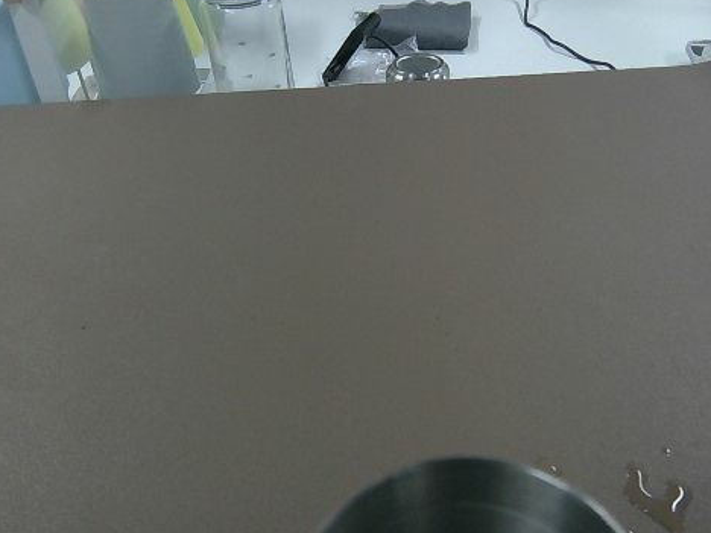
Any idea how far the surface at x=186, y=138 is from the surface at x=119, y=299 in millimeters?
143 mm

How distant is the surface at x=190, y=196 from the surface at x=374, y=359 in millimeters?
156 mm

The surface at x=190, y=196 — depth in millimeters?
378 mm

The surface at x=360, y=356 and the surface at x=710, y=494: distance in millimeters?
132 mm

